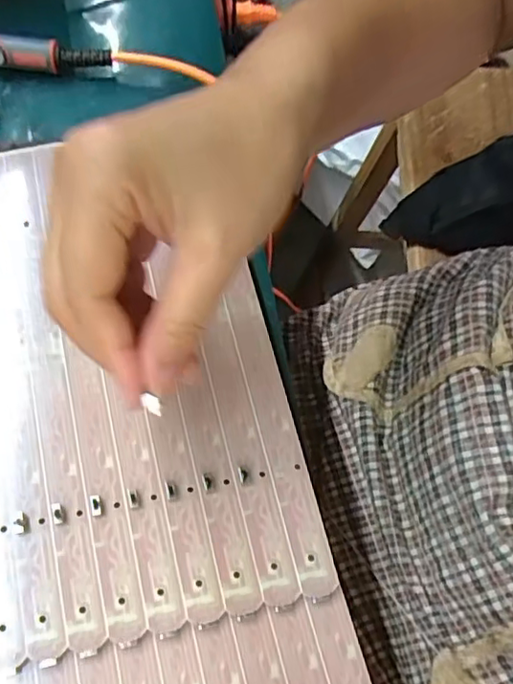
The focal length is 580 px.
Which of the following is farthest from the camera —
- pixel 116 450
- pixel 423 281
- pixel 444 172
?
pixel 444 172

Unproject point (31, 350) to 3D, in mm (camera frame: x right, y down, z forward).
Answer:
(-115, 7, 285)

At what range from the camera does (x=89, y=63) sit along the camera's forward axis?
42.0cm

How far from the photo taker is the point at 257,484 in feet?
0.86

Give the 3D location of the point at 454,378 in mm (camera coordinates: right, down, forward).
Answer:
(110, 25, 337)

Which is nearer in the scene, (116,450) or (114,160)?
(114,160)

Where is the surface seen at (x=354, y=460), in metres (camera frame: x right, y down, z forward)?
(0.065, 0.084, 0.387)

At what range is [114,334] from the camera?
203 mm

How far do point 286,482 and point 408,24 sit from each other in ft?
0.72

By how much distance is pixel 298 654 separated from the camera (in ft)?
0.75

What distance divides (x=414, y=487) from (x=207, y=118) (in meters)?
0.23

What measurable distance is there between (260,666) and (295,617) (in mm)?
26

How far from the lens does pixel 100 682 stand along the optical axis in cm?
21.4

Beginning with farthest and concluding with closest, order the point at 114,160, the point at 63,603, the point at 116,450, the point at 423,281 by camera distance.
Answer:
the point at 423,281
the point at 116,450
the point at 63,603
the point at 114,160

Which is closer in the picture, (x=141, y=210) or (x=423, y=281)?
(x=141, y=210)

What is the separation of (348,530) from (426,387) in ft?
0.34

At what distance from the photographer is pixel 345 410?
39.2 centimetres

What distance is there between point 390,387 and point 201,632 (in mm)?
226

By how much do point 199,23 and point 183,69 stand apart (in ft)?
0.55

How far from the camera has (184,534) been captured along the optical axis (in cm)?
24.6

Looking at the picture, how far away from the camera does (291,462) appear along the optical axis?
26.8 centimetres

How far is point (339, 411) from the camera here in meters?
0.40

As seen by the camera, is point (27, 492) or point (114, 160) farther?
point (27, 492)
